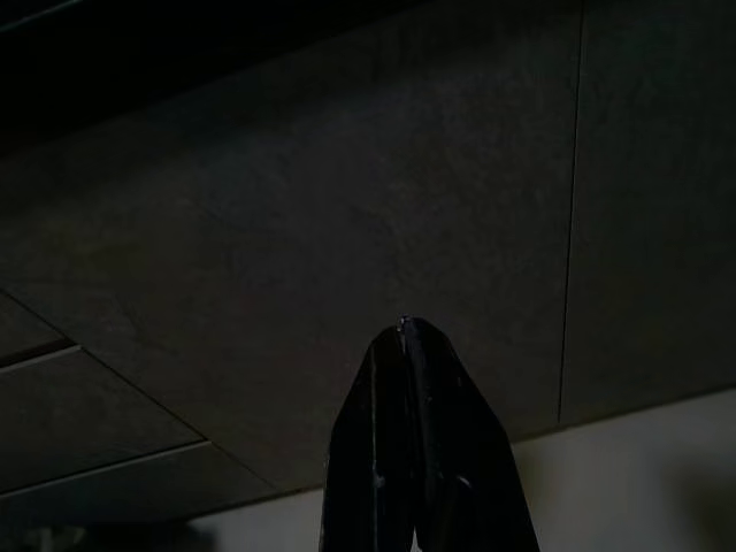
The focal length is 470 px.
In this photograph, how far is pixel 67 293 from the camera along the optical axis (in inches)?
15.61

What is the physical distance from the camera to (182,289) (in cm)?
40.6

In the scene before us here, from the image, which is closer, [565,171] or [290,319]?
[565,171]

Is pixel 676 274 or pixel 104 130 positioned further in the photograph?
pixel 676 274

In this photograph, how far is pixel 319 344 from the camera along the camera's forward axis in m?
0.486

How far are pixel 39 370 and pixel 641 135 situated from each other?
23.10 inches

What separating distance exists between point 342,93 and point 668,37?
222mm

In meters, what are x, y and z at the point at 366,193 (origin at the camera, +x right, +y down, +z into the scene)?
(0.002, -0.060, 0.362)

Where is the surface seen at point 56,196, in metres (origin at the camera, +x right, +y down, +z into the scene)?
(-0.216, -0.053, 0.328)

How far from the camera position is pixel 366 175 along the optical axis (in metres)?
0.350

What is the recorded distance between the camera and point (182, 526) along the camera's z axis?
86.7 cm

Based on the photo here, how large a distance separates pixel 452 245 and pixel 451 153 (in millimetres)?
94

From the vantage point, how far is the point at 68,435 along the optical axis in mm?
551

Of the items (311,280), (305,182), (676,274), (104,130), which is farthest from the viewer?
(676,274)

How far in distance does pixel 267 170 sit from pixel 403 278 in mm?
166

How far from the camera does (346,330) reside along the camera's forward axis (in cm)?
47.6

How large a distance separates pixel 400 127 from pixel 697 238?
0.337 meters

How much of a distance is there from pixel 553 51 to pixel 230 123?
21.8 centimetres

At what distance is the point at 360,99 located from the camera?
12.09 inches

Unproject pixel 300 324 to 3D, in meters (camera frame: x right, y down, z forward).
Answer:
(-0.062, 0.053, 0.460)

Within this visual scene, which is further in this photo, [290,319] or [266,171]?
[290,319]

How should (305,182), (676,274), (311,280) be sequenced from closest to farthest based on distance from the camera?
(305,182) < (311,280) < (676,274)

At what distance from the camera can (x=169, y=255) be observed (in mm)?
379
